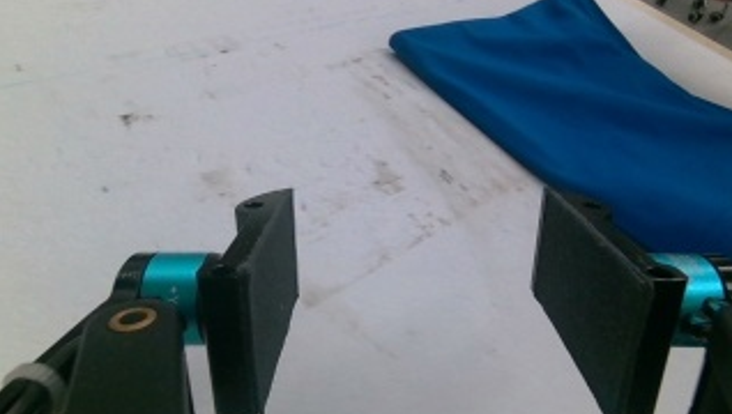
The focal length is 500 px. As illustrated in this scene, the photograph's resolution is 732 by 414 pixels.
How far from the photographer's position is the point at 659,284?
7.2 centimetres

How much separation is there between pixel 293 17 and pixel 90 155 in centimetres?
16.7

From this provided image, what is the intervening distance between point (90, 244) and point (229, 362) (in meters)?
0.119

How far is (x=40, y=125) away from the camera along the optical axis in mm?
206

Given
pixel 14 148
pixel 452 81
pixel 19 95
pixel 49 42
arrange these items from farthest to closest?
pixel 452 81
pixel 49 42
pixel 19 95
pixel 14 148

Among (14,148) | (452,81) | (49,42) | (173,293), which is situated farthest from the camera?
(452,81)

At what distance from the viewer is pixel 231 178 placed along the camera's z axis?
20.9 centimetres

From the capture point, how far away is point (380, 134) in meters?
0.253

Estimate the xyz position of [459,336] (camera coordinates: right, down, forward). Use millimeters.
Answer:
(34, 47, 179)

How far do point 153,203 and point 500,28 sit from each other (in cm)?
27.0

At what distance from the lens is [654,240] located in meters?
0.240

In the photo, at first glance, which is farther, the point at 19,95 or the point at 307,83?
the point at 307,83

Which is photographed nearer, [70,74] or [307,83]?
[70,74]

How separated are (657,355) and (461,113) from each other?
0.724 feet

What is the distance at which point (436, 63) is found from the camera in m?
0.303

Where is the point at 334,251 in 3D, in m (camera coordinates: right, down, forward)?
(-0.012, 0.017, 0.194)

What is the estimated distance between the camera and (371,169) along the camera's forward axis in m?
0.232

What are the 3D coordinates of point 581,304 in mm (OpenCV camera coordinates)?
(40, 18, 91)

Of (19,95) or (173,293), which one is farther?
(19,95)

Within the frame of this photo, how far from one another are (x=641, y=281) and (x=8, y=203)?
0.644 ft

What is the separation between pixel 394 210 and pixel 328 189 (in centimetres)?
3.0

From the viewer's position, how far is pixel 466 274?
200 mm

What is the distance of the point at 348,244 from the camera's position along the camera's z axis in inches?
7.78
